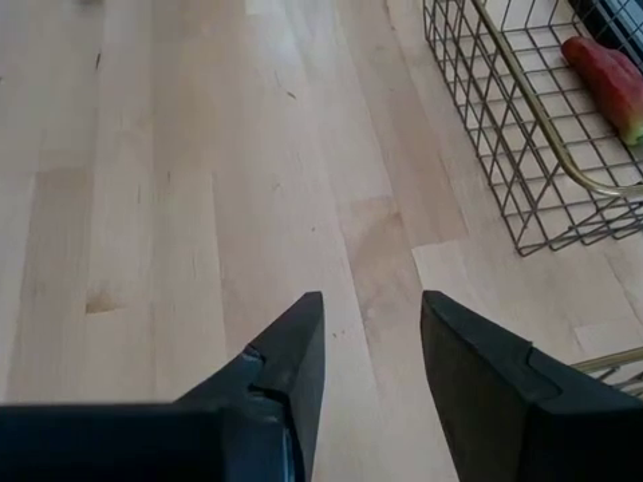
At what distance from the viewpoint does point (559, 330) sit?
294 millimetres

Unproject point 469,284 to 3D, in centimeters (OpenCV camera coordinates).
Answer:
(10.5, 3.1, 30.9)

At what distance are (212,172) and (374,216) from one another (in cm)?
13.6

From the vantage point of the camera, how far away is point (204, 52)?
1.372 feet

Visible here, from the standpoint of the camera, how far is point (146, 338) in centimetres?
29.4

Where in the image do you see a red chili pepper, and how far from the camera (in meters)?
[618, 87], 0.352 meters

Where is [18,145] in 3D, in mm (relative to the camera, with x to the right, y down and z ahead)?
(-256, -81, 368)

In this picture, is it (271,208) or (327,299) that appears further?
(271,208)

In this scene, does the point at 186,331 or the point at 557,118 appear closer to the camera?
the point at 186,331

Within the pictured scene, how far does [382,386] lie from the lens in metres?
0.279

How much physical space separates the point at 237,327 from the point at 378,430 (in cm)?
11.2

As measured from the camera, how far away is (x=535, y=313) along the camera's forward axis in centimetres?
29.9

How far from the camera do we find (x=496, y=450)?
6.7cm

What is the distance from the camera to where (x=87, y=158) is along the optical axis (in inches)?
14.27

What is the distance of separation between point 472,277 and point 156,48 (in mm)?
359

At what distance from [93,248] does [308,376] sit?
0.981 ft

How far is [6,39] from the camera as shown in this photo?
0.428 m

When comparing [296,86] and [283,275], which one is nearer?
[283,275]
